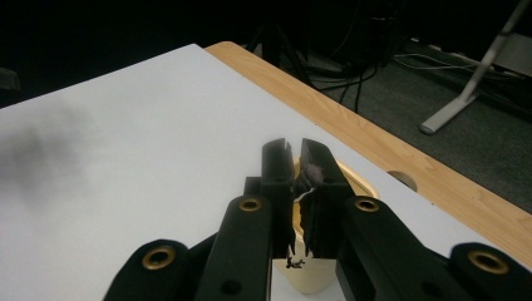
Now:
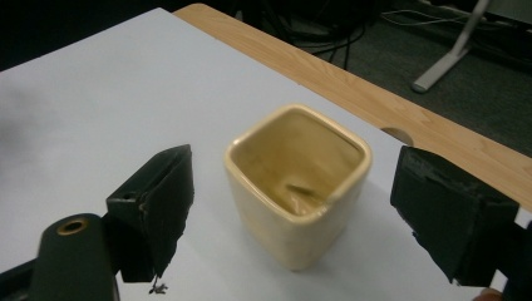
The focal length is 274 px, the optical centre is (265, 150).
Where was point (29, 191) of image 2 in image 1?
[74, 201]
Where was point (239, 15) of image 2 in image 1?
[258, 48]
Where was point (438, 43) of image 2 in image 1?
[447, 87]
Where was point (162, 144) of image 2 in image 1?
[192, 169]
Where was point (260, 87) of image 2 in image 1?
[281, 124]
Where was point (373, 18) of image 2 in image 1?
[385, 59]
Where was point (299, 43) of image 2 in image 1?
[313, 77]
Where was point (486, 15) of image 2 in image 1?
[494, 66]
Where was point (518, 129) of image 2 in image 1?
[524, 178]
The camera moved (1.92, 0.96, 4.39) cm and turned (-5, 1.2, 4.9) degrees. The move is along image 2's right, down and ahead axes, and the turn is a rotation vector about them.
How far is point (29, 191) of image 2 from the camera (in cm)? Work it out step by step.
Match in image 1: (74, 201)
Lens distortion: small
Corrected for the turn = (74, 201) rotated by (5, -1.2, -4.9) degrees = (72, 193)
Shift in x = 72 − 29 = 43 px
Pixels from centre = 72 − 265 = -193 px
Depth = (focal length × move right − pixels from centre × move ahead) ÷ shift = (274 × 1.92 − (-193) × 4.39) ÷ 43 = (526.08 − (-847.27)) ÷ 43 = 1373.35 ÷ 43 = 31.9 cm
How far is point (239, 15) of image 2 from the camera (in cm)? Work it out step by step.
Match in image 1: (258, 48)
Lens distortion: small
Corrected for the turn = (258, 48) rotated by (5, -1.2, -4.9) degrees = (242, 21)
Shift in y = 21 − 15 = 6 px, too small to triangulate
Estimated depth ≈ 161.4 cm
